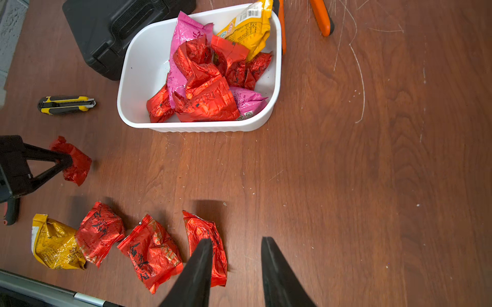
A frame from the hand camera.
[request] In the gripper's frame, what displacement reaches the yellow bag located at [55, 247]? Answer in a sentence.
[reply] Go 0.288 m to the left, 0.160 m down and 0.113 m forward.
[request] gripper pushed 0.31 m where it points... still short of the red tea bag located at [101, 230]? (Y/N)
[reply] N
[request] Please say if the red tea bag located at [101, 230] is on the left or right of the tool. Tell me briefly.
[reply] Left for the red tea bag located at [101, 230].
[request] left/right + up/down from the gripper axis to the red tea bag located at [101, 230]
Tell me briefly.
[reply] Shift 0.216 m to the left and 0.138 m down.
